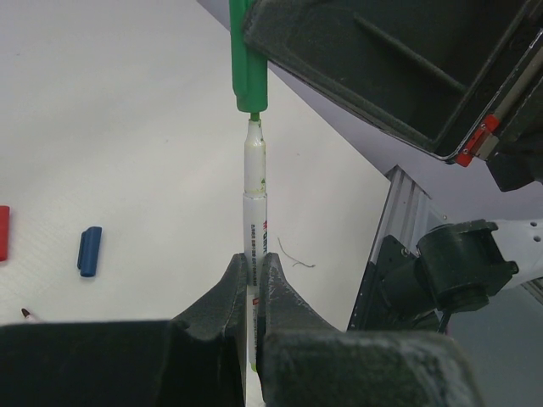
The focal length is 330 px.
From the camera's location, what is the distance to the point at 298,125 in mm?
542

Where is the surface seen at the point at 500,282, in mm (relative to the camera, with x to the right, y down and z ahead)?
(220, 75, 321)

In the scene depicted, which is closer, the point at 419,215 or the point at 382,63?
the point at 382,63

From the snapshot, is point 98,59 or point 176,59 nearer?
point 98,59

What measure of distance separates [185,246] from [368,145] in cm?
44.9

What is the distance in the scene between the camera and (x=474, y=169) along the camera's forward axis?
1.958 ft

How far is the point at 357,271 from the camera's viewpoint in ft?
1.45

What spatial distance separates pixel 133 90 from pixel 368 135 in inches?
16.75

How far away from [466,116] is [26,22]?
441 millimetres

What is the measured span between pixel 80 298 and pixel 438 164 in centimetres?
60.4

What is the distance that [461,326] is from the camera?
1.667 feet

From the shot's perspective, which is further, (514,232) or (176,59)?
(176,59)

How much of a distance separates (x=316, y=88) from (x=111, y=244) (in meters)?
0.24

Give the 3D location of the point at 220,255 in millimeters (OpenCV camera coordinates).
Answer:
(-57, 50, 339)

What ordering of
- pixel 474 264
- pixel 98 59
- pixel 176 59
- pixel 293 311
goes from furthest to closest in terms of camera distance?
pixel 176 59 > pixel 98 59 > pixel 474 264 > pixel 293 311

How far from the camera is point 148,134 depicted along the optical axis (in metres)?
0.37

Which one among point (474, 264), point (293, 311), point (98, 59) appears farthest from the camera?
point (98, 59)

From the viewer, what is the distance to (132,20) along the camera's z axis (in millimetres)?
445

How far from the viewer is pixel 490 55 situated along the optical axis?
0.11 metres

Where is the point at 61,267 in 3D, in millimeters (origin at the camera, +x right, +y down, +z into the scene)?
(-167, 48, 255)

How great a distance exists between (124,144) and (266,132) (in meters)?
0.21

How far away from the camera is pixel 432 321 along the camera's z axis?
458 mm

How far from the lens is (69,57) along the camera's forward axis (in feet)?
1.18
